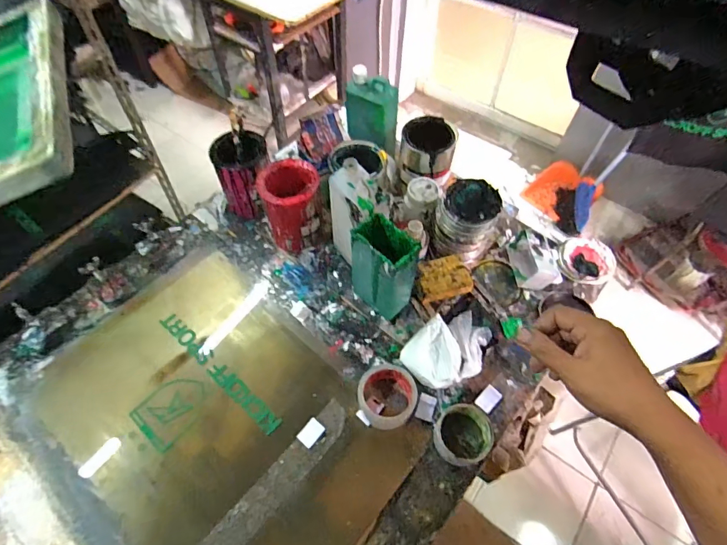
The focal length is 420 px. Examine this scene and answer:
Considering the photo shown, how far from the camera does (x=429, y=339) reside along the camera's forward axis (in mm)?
708

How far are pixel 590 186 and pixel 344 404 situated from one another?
1685 millimetres

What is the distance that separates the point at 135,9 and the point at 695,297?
286.5 centimetres

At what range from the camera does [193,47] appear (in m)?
2.013

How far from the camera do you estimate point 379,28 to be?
2110 mm

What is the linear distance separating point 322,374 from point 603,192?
171.7 centimetres

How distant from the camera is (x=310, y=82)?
2.153 metres

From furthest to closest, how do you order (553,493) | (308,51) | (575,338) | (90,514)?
(308,51)
(553,493)
(90,514)
(575,338)

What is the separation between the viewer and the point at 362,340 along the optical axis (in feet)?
2.466

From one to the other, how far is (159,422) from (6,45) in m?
0.867

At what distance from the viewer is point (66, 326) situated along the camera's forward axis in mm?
754

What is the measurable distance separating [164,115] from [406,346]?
7.374 feet

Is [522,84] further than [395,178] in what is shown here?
Yes

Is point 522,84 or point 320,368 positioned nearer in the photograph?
point 320,368

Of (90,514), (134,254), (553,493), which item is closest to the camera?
(90,514)

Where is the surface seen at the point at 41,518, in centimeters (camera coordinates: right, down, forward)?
(-46.2, 35.4, 60.1)

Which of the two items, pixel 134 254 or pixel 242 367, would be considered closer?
pixel 242 367

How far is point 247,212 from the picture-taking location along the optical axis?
859 mm

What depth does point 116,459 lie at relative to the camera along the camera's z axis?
0.645m

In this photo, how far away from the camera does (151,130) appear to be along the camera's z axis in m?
2.334

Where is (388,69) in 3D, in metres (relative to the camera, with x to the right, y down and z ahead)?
(0.135, -1.096, 2.255)

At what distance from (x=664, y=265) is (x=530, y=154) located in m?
0.831

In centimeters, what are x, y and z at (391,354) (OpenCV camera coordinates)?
(4.9, 14.5, 73.6)
